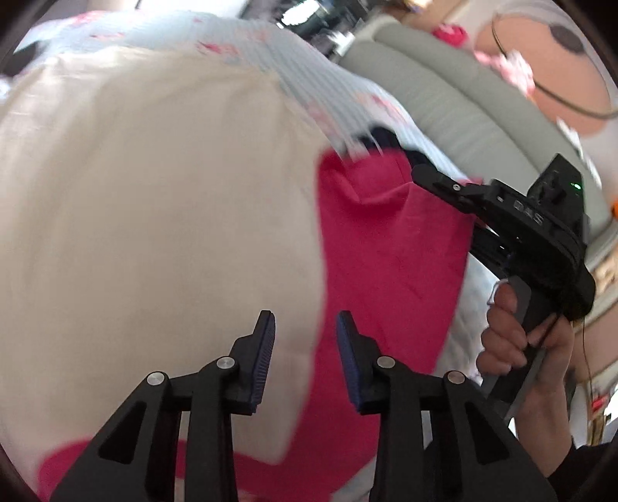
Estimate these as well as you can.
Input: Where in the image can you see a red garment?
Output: (386, 251)
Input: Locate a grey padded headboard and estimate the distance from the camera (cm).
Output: (464, 104), 63.0 cm
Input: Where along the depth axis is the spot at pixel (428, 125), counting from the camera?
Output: about 73.1 cm
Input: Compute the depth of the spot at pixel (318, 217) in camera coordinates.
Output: about 23.0 cm
